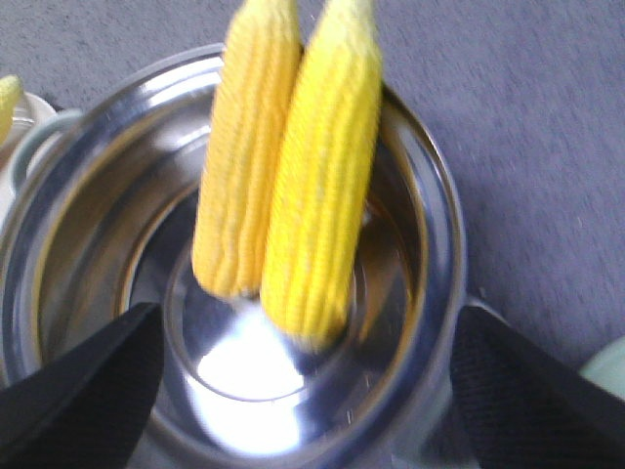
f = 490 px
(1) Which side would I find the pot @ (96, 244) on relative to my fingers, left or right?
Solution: Left.
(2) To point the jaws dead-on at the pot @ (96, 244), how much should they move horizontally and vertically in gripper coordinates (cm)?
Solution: Left 13.0cm / down 5.0cm.
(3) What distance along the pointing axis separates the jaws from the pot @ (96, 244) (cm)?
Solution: 17.4cm.
